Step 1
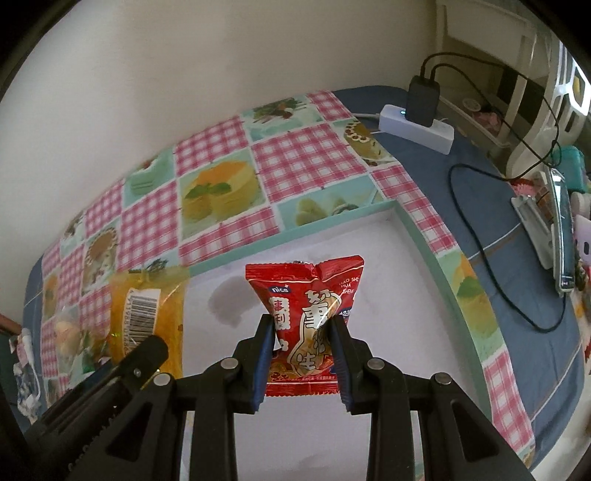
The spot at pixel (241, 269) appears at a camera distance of 8.3 inches.
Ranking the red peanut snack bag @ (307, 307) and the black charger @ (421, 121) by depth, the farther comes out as the black charger.
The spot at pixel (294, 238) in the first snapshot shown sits 8.0 inches from the camera.
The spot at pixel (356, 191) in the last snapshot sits 9.4 inches from the camera.
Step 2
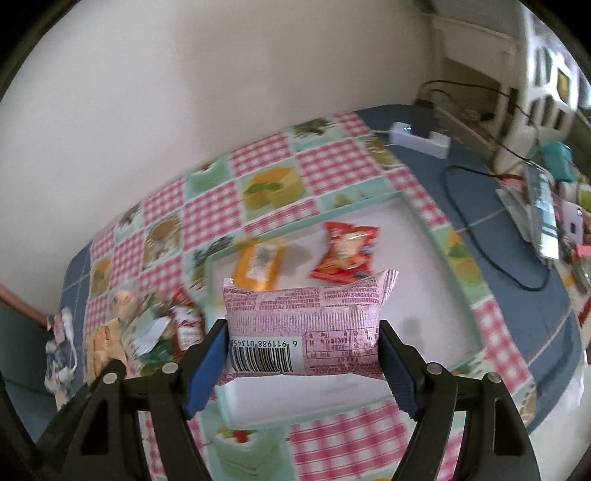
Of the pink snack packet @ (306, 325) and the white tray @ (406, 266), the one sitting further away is the white tray.
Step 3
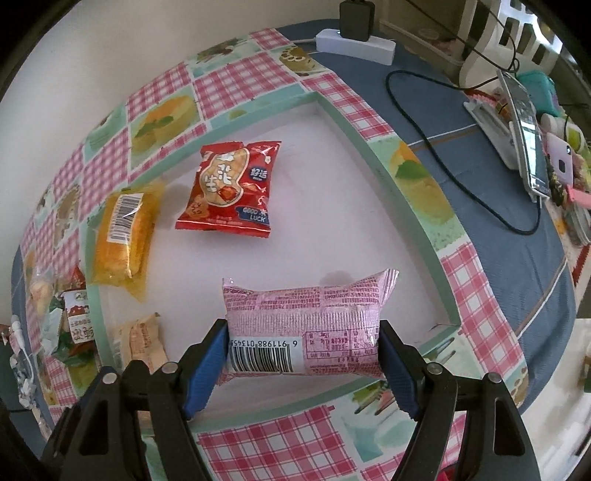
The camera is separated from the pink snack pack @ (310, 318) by 3.7 inches.
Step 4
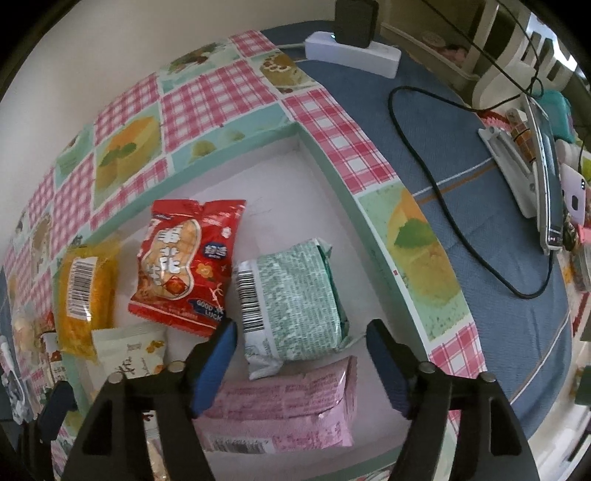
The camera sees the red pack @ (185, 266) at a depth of 4.5 inches.
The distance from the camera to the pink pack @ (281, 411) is 3.6 inches.
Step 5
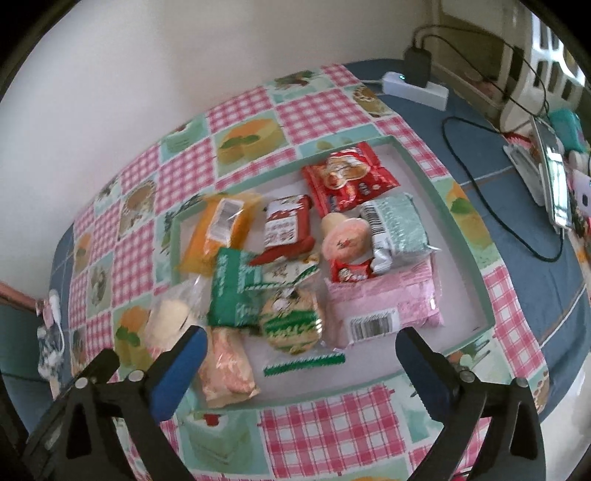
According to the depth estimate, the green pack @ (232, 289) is 7.2 inches from the camera.
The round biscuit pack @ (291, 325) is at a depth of 6.4 inches.
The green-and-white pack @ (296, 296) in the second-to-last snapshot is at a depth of 4.4 inches.
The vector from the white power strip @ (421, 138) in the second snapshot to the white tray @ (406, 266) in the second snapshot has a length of 10.1 inches.
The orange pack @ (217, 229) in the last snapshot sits 8.3 inches from the camera.
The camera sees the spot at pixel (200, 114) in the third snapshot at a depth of 8.5 inches.
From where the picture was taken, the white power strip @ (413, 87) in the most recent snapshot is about 9.9 inches away.
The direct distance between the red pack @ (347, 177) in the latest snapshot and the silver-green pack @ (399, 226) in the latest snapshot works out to 2.8 inches.
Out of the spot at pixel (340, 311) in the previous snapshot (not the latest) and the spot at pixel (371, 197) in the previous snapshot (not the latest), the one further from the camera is the spot at pixel (371, 197) in the previous snapshot (not the latest).
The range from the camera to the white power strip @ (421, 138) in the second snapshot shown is 12.9 inches.
